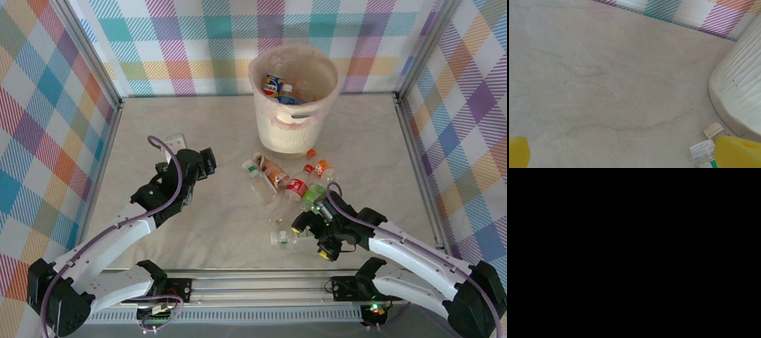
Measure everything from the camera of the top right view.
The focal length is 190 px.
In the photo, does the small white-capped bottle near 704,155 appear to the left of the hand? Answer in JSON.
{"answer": false}
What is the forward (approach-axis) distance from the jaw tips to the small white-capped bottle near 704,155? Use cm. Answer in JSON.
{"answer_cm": 13.7}
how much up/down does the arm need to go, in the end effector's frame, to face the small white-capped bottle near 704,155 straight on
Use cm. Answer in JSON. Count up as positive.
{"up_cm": -16.6}
